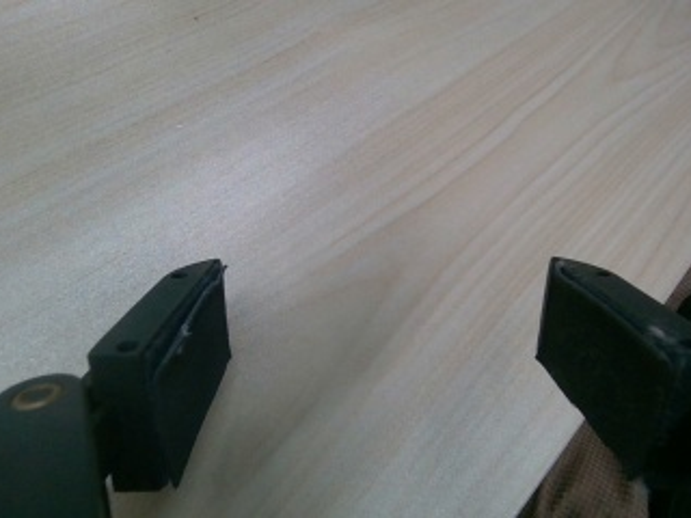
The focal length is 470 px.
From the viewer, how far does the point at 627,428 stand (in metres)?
0.074

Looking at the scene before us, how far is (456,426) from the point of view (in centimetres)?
13.0

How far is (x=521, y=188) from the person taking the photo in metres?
0.162

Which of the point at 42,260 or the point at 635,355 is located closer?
the point at 635,355

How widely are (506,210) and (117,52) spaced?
12.8cm

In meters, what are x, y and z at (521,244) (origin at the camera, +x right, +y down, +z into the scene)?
(0.058, -0.005, 0.155)

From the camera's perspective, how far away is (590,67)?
0.637 feet

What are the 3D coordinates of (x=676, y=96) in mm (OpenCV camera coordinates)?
(147, -72, 207)

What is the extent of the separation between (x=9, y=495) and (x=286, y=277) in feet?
0.275

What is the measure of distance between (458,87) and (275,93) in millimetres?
67

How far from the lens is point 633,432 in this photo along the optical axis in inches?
2.84

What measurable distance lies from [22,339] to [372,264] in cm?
8.8

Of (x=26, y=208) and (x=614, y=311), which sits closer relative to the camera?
(x=614, y=311)

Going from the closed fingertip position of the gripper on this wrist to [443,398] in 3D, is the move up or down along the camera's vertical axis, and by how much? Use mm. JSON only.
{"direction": "down", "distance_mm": 31}

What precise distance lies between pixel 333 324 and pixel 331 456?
3.3cm

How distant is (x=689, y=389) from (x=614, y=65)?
180 mm

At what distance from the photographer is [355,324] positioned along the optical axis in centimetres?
12.9

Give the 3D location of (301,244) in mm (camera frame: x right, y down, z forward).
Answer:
(-12, -4, 130)

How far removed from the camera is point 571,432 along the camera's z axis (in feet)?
0.462

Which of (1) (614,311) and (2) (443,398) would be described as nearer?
(1) (614,311)

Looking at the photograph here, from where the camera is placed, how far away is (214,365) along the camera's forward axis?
8.9 centimetres

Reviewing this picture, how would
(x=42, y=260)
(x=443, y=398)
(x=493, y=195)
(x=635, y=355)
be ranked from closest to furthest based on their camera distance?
(x=635, y=355)
(x=42, y=260)
(x=443, y=398)
(x=493, y=195)

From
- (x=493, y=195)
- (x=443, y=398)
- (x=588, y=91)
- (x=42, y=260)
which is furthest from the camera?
(x=588, y=91)

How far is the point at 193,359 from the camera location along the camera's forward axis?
78 millimetres

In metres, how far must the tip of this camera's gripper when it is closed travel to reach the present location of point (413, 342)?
0.027

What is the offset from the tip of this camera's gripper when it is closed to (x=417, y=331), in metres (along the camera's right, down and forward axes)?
(0.013, 0.013, 0.021)

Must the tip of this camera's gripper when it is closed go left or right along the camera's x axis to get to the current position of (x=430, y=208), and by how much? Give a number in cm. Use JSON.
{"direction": "right", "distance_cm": 1.9}
